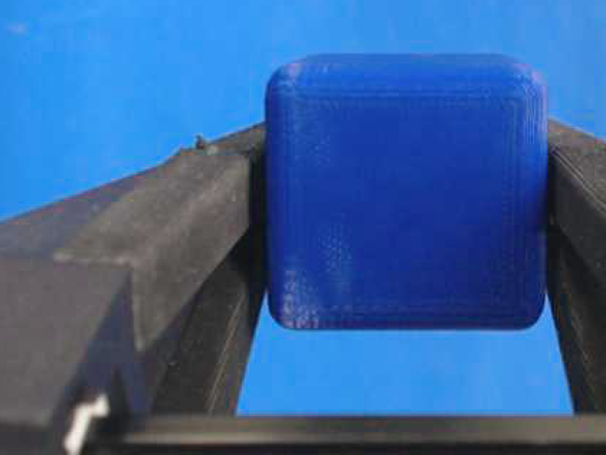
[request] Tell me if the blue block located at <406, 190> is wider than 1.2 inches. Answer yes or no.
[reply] Yes
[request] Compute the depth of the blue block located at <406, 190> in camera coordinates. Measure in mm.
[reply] 135 millimetres
